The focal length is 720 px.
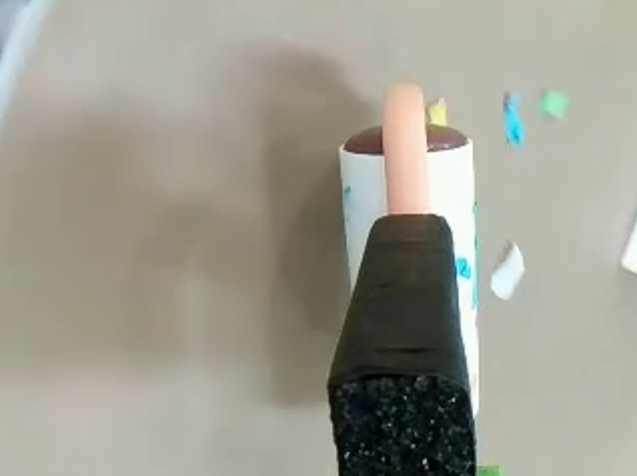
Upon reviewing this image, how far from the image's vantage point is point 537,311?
1.215 ft

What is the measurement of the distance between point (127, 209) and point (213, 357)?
66 millimetres

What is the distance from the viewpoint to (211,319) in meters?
0.251

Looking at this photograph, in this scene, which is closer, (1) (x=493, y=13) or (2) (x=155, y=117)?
(2) (x=155, y=117)

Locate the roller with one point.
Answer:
(407, 209)

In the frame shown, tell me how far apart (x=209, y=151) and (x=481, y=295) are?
16.2 centimetres

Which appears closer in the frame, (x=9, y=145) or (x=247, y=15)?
(x=9, y=145)

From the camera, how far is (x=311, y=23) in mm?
242

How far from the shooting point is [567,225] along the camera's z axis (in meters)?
0.364

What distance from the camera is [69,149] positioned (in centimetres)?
20.6

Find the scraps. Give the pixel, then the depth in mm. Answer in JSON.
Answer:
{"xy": [511, 119], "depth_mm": 314}

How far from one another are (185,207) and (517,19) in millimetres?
168

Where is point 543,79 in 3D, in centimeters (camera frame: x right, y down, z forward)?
(10.2, -7.6, 32.0)

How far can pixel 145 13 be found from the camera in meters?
0.208

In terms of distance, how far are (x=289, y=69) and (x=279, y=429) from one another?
0.141 m

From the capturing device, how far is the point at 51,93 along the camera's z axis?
0.198 metres

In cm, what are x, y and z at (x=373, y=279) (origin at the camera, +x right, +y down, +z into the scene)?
(0.9, 0.7, 12.4)

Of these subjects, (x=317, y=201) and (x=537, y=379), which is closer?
(x=317, y=201)

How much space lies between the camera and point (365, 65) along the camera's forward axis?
0.260 m
